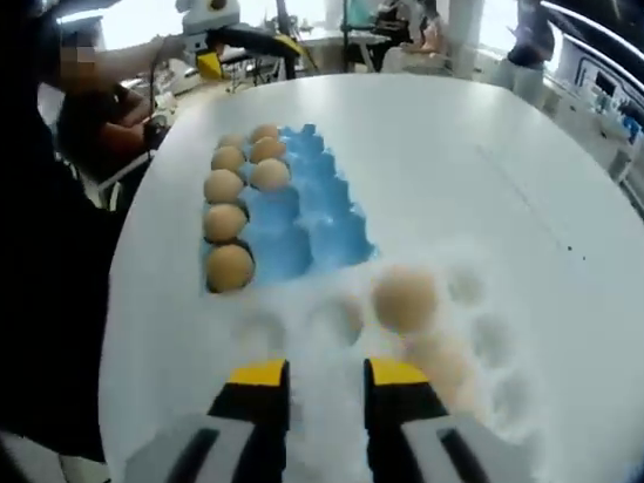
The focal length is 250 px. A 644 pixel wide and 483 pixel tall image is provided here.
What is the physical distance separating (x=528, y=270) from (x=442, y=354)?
16.0cm

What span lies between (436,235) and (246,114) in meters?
0.425

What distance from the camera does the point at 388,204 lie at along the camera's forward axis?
9.87 inches

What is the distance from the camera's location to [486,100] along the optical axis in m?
0.510

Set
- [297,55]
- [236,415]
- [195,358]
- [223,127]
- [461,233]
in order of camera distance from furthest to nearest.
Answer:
1. [223,127]
2. [297,55]
3. [461,233]
4. [195,358]
5. [236,415]

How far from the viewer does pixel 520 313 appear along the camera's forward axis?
164 mm

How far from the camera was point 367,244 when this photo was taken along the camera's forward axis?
0.623ft

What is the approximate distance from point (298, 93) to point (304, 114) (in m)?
0.145

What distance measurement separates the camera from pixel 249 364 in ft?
0.461

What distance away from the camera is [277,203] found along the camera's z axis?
22.0 cm

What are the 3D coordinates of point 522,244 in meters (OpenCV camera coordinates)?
(0.223, 0.003, 0.209)

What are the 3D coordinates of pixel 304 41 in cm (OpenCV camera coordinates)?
(-15.5, -165.1, 153.8)

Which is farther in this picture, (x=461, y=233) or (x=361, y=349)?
(x=461, y=233)

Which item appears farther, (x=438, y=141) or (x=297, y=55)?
(x=438, y=141)

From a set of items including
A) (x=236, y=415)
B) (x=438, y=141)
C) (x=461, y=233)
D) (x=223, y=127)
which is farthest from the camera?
(x=223, y=127)

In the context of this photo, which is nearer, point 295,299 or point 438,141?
point 295,299

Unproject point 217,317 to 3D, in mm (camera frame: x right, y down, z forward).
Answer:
(-75, 54, 160)

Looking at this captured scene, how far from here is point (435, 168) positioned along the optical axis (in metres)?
0.289

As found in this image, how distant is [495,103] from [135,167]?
1.130 m

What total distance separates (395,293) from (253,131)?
25.7 centimetres

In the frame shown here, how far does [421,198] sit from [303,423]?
24.1 centimetres

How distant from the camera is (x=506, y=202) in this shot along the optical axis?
0.249 m

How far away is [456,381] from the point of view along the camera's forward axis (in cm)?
11.5
